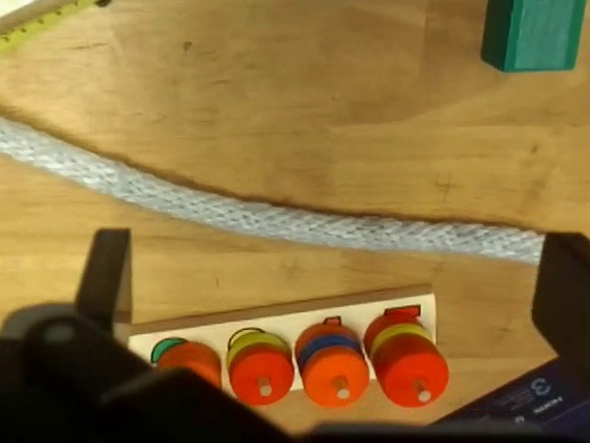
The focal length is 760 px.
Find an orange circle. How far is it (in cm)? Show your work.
Position in the image: (337, 377)
Endpoints: (303, 382), (368, 372)
Apparent size = sqrt((368 - 303)^2 + (382 - 372)^2) = 66 px
Real size: about 3.6 cm
Distance = focal length * real size / apparent size = 760 * 3.6 / 66 = 41.5 cm
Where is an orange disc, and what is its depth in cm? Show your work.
Position in the image: (411, 366)
Endpoints: (382, 387), (438, 353)
Apparent size = sqrt((438 - 382)^2 + (387 - 353)^2) = 66 px
Real size: about 3.6 cm
Distance = focal length * real size / apparent size = 760 * 3.6 / 66 = 41.5 cm
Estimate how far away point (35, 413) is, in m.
0.113
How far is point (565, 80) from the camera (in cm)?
41.1
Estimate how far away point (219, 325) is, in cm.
44.3
